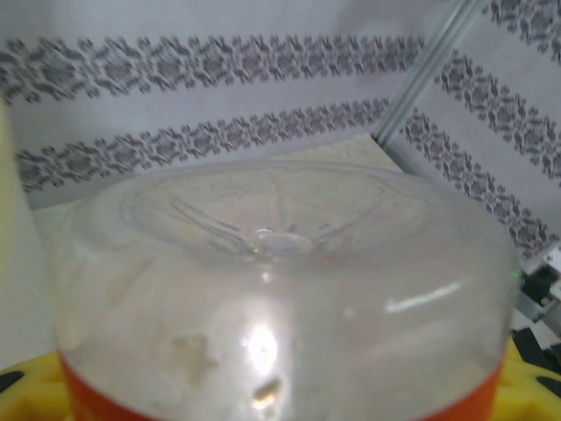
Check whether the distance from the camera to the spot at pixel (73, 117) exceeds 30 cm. Yes
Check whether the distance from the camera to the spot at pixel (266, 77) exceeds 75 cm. No
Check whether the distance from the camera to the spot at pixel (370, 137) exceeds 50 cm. Yes
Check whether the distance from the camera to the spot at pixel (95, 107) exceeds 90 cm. No
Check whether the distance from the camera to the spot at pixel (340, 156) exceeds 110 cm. No
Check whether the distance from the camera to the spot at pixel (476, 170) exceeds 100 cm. No
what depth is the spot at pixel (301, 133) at 67.9 cm
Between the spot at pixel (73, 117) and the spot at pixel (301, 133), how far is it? 40.3 cm
